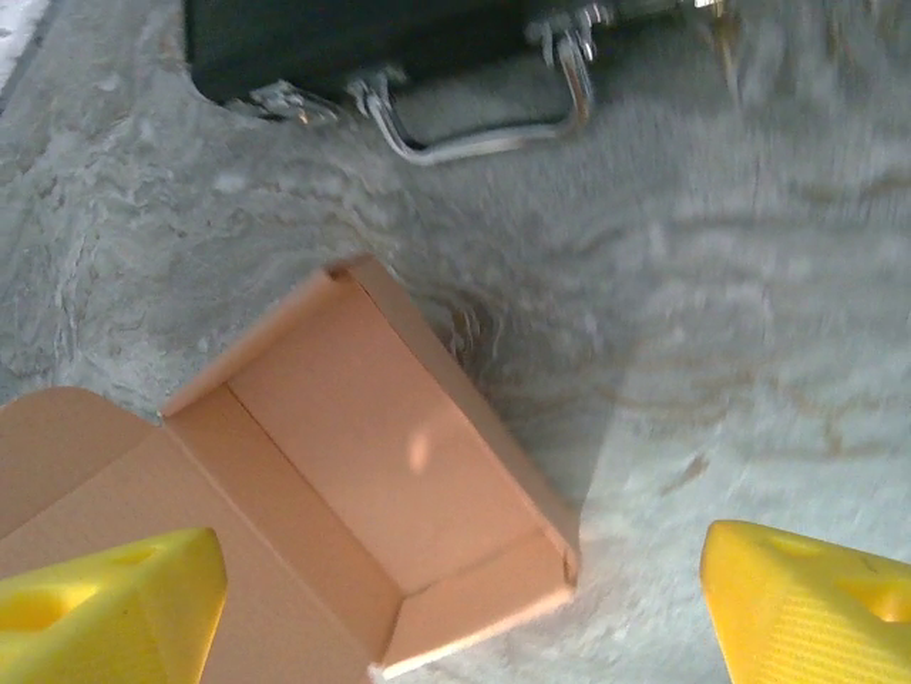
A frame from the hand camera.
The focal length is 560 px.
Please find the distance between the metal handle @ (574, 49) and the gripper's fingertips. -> I'd put it at 0.185 m.
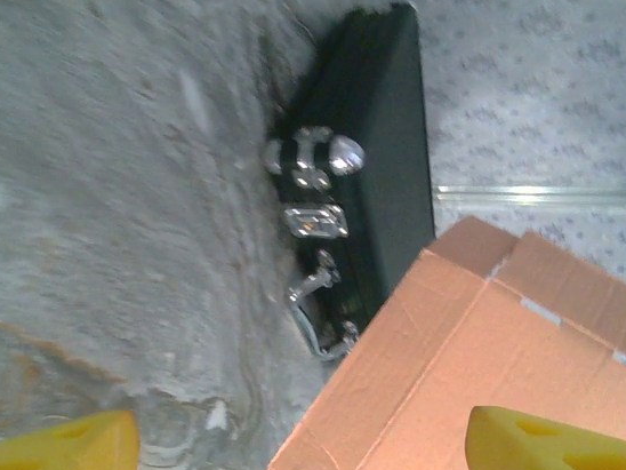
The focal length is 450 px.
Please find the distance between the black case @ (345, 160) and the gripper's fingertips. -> I'd put it at 0.194 m.
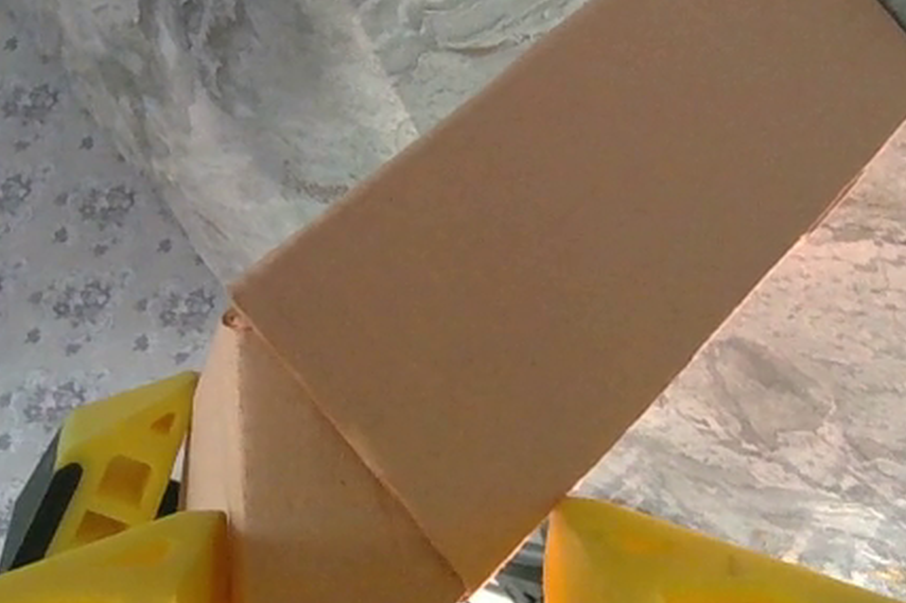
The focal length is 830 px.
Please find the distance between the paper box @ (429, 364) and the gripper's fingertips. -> I'd put it at 0.023 m.
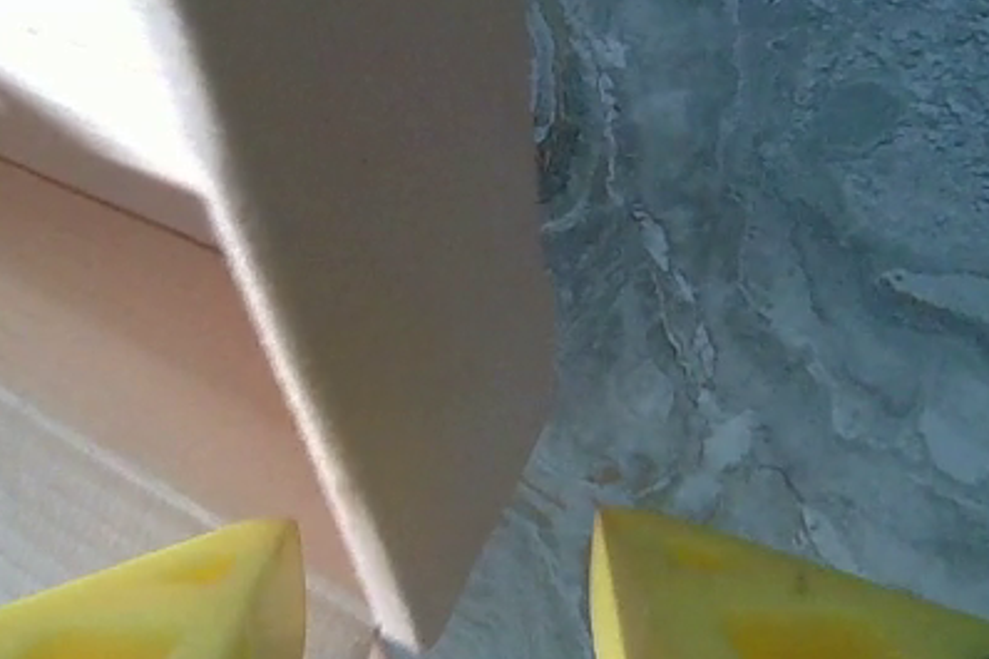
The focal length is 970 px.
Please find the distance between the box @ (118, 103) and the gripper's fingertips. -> I'd put it at 0.098 m.
